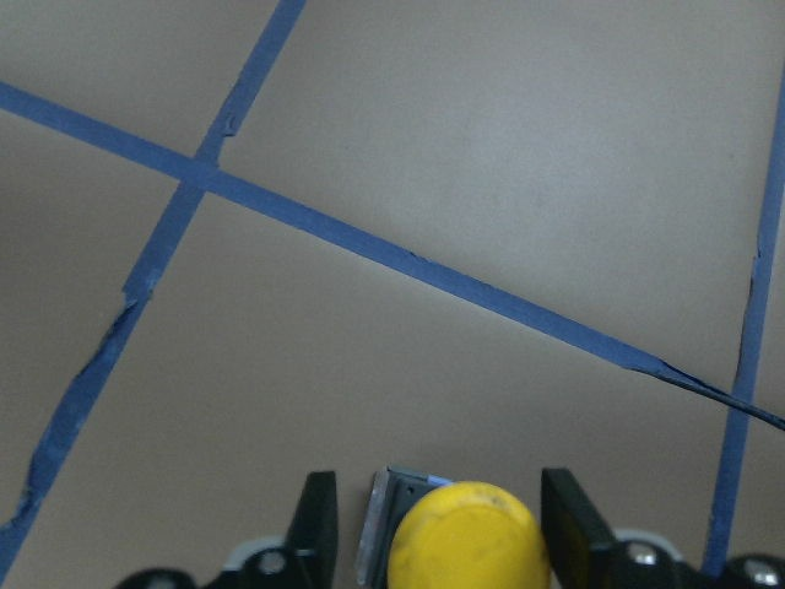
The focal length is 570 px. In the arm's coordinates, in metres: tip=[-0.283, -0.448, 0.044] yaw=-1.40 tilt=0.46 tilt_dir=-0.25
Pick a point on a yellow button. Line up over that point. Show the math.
Yellow button: at (472, 534)
Going straight down, the gripper lands at: (437, 499)
Error right in the picture ≈ -0.001 m
Error up in the picture ≈ -0.006 m
Picture right, in the arm's axes = (cos(yaw), sin(yaw)) = (cos(-1.40), sin(-1.40)) = (0.170, -0.985)
Picture up, in the arm's axes = (-sin(yaw), cos(yaw)) = (0.985, 0.170)
Move = error right × picture right + error up × picture up = -0.001 × (0.170, -0.985) + (-0.006) × (0.985, 0.170) = (-0.006, 0.000) m
Target = tip + move = (-0.283, -0.448) + (-0.006, 0.000) = (-0.289, -0.448) m
Distance to move = √((-0.006)² + 0.000²) = 0.006 m
Lined up to begin with (within 0.02 m)? 0.006 < 0.02, so yes
